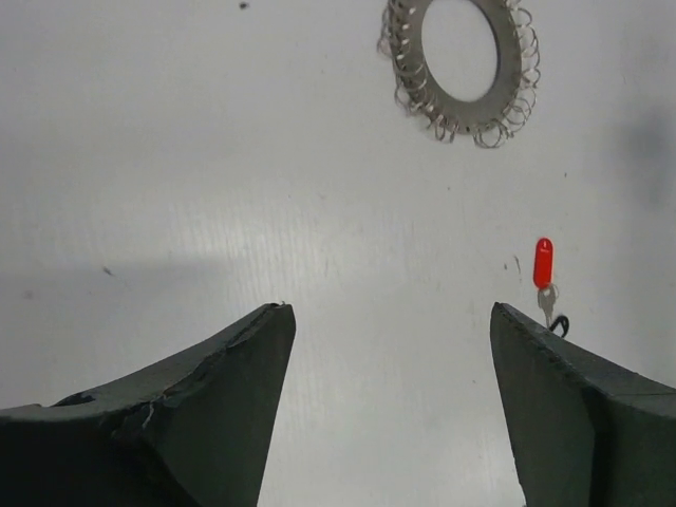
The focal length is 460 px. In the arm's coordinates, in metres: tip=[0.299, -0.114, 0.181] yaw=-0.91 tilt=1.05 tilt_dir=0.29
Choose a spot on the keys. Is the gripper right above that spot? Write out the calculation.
Keys: at (543, 264)
Where the gripper would land: (263, 302)
Error right in the image ≈ 0.251 m
Error up in the image ≈ 0.029 m
Image right, in the arm's axes = (cos(yaw), sin(yaw)) = (cos(-0.91), sin(-0.91)) = (0.614, -0.790)
Image up, in the arm's axes = (-sin(yaw), cos(yaw)) = (0.790, 0.614)
Move = error right * image right + error up * image up = 0.251 * (0.614, -0.790) + 0.029 * (0.790, 0.614) = (0.177, -0.180) m
Goal = tip + move = (0.299, -0.114) + (0.177, -0.180) = (0.476, -0.294) m
Distance to move = sqrt(0.177^2 + (-0.180)^2) = 0.252 m
Lined up (within 0.02 m)? 0.252 >= 0.02, so no
